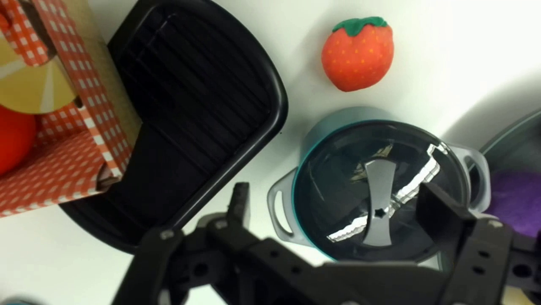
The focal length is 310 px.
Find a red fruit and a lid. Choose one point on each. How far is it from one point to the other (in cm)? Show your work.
Red fruit: pixel (357, 52), depth ~ 21.7 cm
Lid: pixel (365, 168), depth ~ 20.3 cm
Offset in the image plane ~ 8.1 cm
Depth offset = 21.7 - 20.3 = 1.4 cm
Distance = sqrt(offset in the image plane**2 + depth offset**2) = sqrt(8.1**2 + 1.4**2) = 8.2 cm
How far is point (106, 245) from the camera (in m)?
0.351
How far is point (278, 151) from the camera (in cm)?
29.4
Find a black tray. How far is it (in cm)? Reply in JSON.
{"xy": [201, 81], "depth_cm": 27.9}
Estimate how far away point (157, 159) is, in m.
0.310
